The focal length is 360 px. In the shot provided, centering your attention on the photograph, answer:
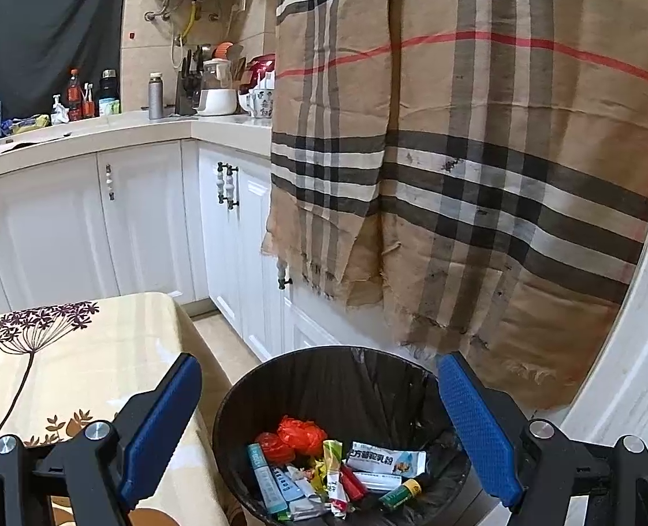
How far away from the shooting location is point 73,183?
0.897 metres

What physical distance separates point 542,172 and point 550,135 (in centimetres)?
3.5

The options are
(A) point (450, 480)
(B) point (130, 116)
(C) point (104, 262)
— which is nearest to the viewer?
(A) point (450, 480)

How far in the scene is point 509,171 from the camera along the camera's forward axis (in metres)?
0.287

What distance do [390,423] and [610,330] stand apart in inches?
11.90

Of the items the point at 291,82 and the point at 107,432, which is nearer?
the point at 107,432

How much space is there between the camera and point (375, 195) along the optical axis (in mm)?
418

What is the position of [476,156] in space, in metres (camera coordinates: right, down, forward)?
(0.142, -0.100, 0.300)

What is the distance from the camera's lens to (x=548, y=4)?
0.644ft

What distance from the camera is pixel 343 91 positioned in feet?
1.385

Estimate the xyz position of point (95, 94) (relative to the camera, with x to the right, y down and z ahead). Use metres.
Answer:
(-1.057, -0.781, 1.263)

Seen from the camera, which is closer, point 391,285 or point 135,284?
point 391,285

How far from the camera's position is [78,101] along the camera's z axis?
1220mm

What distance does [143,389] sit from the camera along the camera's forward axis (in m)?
0.272

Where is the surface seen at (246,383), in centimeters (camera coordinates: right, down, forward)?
(-9.1, 14.3, 39.9)

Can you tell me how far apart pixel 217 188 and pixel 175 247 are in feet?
1.303

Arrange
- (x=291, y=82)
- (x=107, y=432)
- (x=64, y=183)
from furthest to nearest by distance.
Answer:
(x=64, y=183) → (x=291, y=82) → (x=107, y=432)

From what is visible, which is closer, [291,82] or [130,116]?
[291,82]

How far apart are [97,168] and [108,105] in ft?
2.069

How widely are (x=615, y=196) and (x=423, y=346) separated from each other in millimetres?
283

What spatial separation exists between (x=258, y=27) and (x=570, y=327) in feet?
5.007

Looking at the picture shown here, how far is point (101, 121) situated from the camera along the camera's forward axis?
1311 millimetres

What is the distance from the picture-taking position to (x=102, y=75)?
4.078 ft
